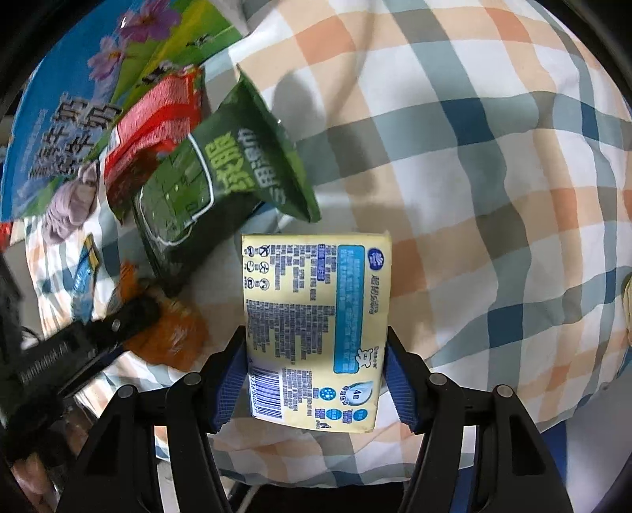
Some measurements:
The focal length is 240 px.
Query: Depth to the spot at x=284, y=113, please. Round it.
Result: about 11 centimetres
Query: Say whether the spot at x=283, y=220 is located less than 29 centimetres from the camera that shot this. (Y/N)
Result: Y
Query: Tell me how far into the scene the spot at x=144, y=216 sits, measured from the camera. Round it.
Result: about 10 centimetres
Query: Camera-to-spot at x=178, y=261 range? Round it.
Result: about 11 centimetres
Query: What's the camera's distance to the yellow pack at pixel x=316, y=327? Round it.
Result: about 9 centimetres
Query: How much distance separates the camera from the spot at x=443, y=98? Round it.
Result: about 9 centimetres
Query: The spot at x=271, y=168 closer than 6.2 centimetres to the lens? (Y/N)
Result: N
